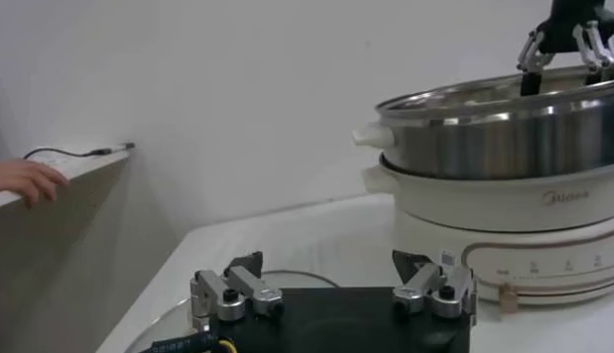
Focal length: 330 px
<question>Who is nearer to the camera, the surface at (228, 28) or the surface at (146, 229)?
A) the surface at (146, 229) B) the surface at (228, 28)</question>
<answer>B) the surface at (228, 28)</answer>
<question>Tell me the distance from the viewpoint to the surface at (499, 126).
A) 0.288 metres B) 0.047 metres C) 0.157 metres D) 0.086 metres</question>
<answer>A) 0.288 metres</answer>
<question>The surface at (279, 112) and the surface at (582, 268): which is further from the camera?
A) the surface at (582, 268) B) the surface at (279, 112)</question>
<answer>B) the surface at (279, 112)</answer>
<question>For this image, determine the depth of the surface at (82, 295).
A) 1.469 metres B) 0.438 metres C) 0.239 metres D) 0.802 metres</question>
<answer>D) 0.802 metres</answer>
<question>From where this photo was taken, how far away is the surface at (338, 61)?
A) 0.677 metres B) 1.004 metres</question>
<answer>A) 0.677 metres</answer>
